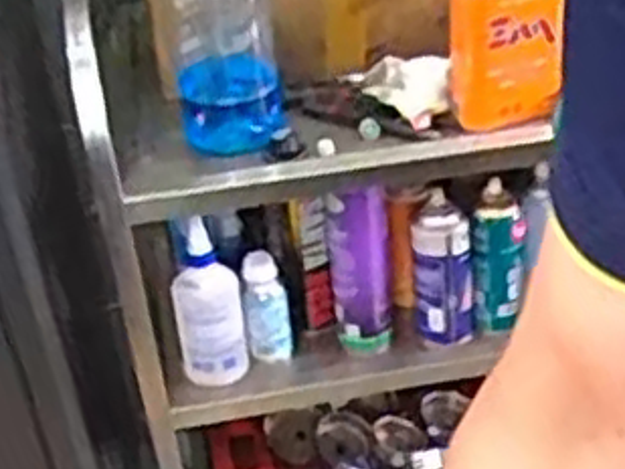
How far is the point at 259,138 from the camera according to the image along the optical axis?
4.240 ft

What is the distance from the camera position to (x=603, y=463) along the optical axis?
1.384ft

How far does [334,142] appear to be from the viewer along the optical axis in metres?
1.265

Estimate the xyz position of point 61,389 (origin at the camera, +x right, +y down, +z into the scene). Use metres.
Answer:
(-0.328, 0.205, 1.640)

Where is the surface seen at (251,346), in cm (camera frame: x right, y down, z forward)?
(-6.8, 12.8, 140.4)

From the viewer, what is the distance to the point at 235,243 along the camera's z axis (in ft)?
4.751

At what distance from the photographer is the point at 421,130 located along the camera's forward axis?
4.169 ft

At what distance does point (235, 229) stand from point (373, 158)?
0.823ft

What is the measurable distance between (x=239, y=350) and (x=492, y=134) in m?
0.378

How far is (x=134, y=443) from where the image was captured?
5.709ft

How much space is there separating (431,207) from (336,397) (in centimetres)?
25.6

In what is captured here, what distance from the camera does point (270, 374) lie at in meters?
1.393

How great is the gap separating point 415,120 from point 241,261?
0.258 meters

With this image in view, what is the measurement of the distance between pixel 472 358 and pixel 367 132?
322mm

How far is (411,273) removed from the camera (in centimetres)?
144.3

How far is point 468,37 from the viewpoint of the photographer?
1.219m

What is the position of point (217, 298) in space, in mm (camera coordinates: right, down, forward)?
(-104, 71, 1373)
